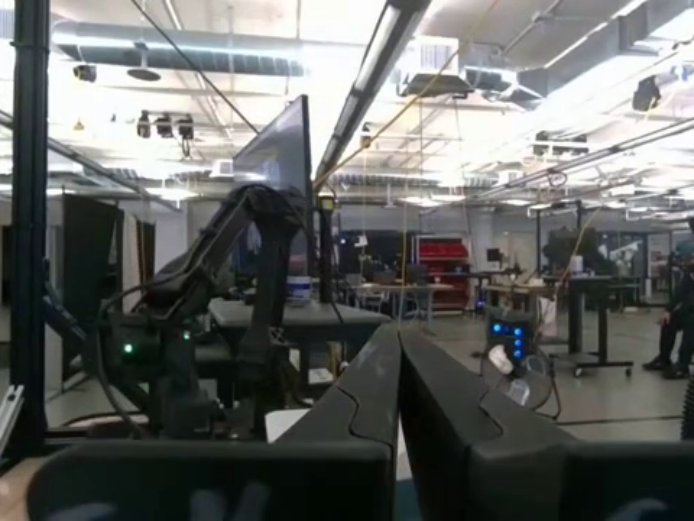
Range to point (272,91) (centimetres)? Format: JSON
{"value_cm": 431.3}
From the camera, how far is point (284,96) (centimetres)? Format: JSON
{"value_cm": 436.1}
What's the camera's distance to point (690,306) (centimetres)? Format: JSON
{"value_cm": 424.6}
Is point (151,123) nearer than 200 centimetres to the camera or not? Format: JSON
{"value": false}
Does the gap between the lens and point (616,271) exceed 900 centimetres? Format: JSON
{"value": false}
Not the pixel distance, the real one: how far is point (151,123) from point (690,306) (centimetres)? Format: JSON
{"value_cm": 539.5}
